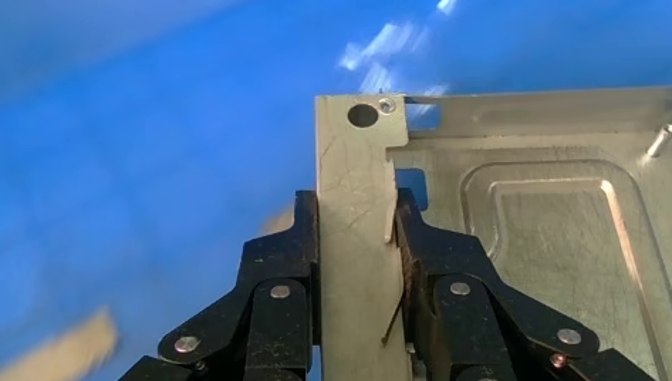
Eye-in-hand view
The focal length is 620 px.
[request] What distance is the point seen at <64, 134> from the camera at? No need to be exact. Use a full sentence.
[reply] The image puts the point seen at <64, 134> at a depth of 10 inches.
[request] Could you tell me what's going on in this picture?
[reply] A black two-fingered gripper is closed around the edge of a silvery sheet-metal part. The part has a round hole near its top corner and a recessed panel with a raised outline on the right. Behind it is a blurry, bright blue surface with a couple of pale smudges.
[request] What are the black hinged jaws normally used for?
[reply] Gripping and holding objects
[request] Is pixel <87, 353> more in the foreground than pixel <203, 151>? True or false?
[reply] True
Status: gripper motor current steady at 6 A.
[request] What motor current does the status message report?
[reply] 6 A
